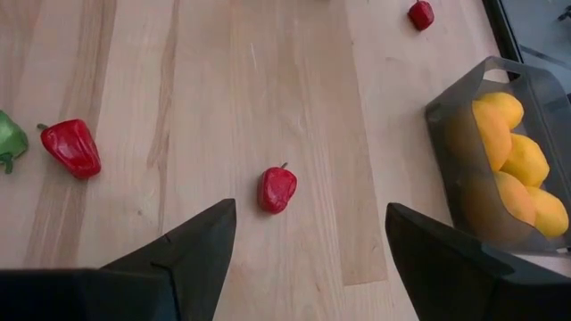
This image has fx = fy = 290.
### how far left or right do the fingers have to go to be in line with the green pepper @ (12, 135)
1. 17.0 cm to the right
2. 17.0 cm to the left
2

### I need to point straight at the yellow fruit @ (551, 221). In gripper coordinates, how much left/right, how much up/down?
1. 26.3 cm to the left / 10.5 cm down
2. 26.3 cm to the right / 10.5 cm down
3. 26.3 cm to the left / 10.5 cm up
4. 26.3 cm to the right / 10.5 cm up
2

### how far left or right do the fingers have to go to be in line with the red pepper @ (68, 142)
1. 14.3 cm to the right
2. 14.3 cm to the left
2

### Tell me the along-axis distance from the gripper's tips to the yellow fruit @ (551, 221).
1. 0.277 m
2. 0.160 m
2

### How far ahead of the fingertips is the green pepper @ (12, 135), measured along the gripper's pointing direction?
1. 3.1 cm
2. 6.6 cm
2

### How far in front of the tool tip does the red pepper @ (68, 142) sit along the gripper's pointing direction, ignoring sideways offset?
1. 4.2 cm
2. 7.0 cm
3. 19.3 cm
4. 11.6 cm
2

